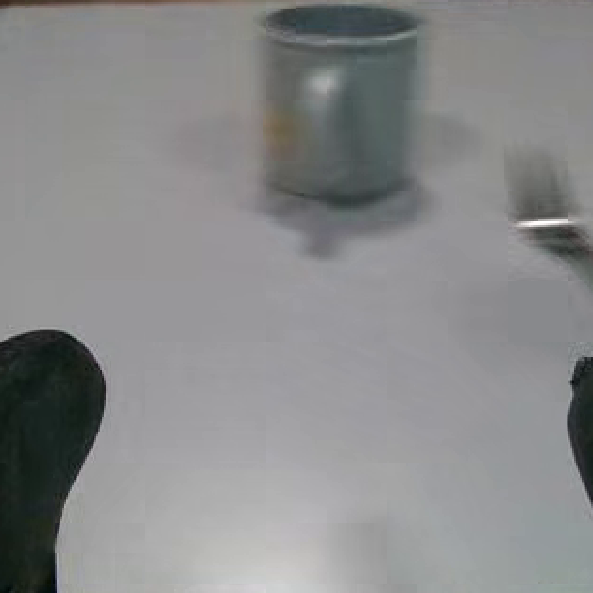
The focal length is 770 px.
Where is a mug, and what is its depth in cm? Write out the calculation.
Position in the image: (340, 102)
Edge pixels: (263, 103), (412, 103)
Size in pixels = 412 - 263 = 149 px
True size ≈ 7.0 cm
Depth = focal length · true size / size in pixels = 770 · 7.0 / 149 = 36.2 cm
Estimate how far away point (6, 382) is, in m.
0.081
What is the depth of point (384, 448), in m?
0.240
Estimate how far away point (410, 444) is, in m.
0.241
